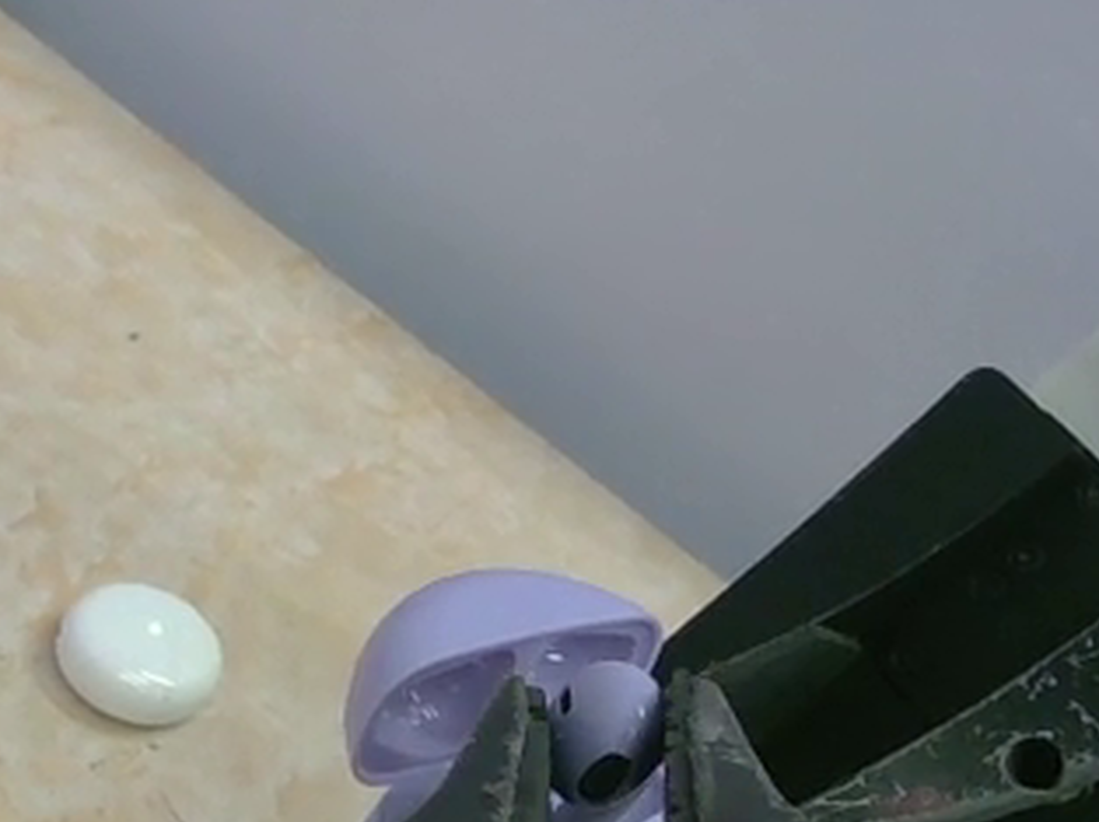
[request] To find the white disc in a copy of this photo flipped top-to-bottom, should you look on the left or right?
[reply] left
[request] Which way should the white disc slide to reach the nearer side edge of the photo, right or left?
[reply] left
